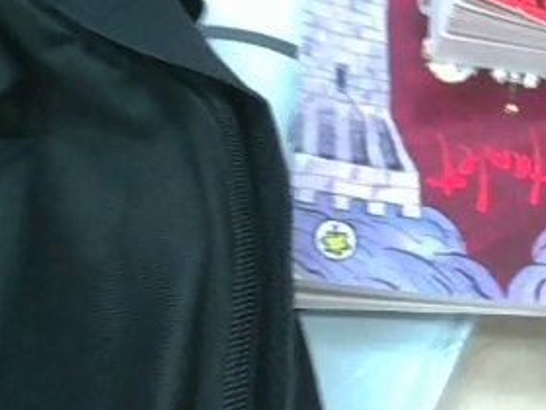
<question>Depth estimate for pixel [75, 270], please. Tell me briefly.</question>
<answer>Around 0.239 m.</answer>
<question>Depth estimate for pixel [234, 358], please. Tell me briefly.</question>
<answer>Around 0.203 m.</answer>
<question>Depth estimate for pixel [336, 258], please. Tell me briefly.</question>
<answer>Around 0.255 m.</answer>
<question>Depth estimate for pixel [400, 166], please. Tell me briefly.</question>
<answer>Around 0.269 m.</answer>
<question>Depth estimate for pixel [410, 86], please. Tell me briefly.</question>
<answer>Around 0.283 m.</answer>
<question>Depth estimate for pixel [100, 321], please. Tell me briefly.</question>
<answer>Around 0.229 m.</answer>
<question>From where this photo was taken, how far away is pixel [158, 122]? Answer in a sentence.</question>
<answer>It's roughly 0.242 m from the lens.</answer>
